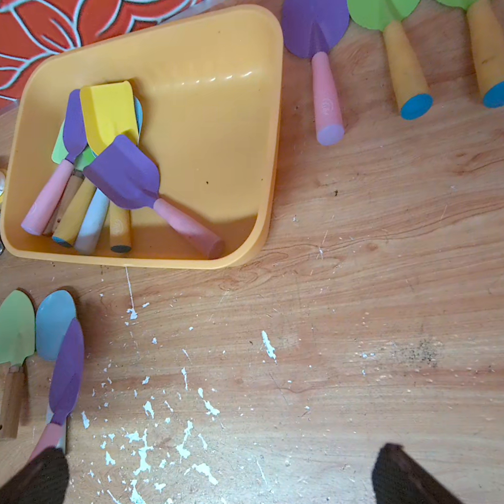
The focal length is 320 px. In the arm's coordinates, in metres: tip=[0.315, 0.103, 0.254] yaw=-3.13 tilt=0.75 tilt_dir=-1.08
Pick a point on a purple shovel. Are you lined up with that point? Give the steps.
Purple shovel: pixel (124, 174)
Going straight down, the gripper lands at: (319, 382)
Offset right in the image ≈ -0.220 m
Offset up in the image ≈ 0.226 m
Image right, in the arm's axes = (cos(yaw), sin(yaw)) = (cos(-3.13), sin(-3.13)) = (-1.000, -0.012)
Image up, in the arm's axes = (-sin(yaw), cos(yaw)) = (0.012, -1.000)
Move = offset right * image right + offset up * image up = -0.220 * (-1.000, -0.012) + 0.226 * (0.012, -1.000) = (0.223, -0.223) m
Goal = tip + move = (0.315, 0.103) + (0.223, -0.223) = (0.538, -0.120) m
Length of the move = sqrt(0.223^2 + (-0.223)^2) = 0.315 m
Lined up (within 0.02 m)? 0.315 >= 0.02, so no
